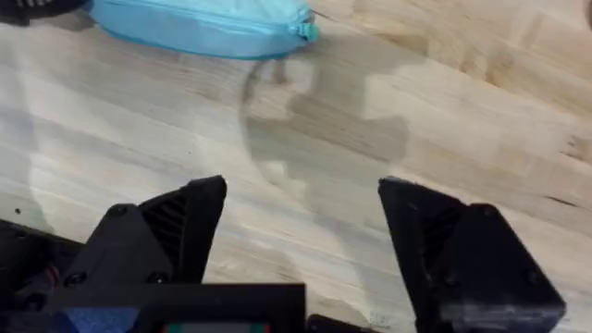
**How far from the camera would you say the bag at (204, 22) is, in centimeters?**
The camera is separated from the bag at (204, 22) by 30.6 centimetres.

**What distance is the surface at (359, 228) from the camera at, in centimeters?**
Judging by eye, the surface at (359, 228) is 45.8 centimetres from the camera.

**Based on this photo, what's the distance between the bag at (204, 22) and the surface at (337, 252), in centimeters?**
The 3D distance between the bag at (204, 22) and the surface at (337, 252) comes to 32.8 centimetres.

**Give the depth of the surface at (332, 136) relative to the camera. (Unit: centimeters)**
The depth of the surface at (332, 136) is 42.3 centimetres.

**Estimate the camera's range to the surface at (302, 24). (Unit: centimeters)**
The estimated depth of the surface at (302, 24) from the camera is 32.5 centimetres.

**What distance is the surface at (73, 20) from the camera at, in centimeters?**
The range from the camera to the surface at (73, 20) is 38.2 centimetres.

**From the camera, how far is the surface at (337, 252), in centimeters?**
The surface at (337, 252) has a depth from the camera of 46.6 centimetres.

